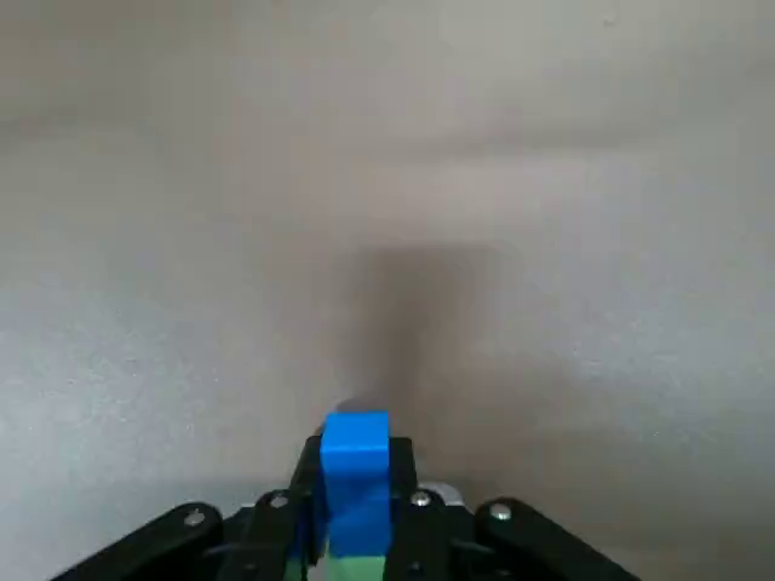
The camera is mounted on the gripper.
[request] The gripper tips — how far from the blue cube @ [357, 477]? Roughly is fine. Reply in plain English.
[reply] Straight-line range from the fingertips to the blue cube @ [357, 477]: 1 inch.
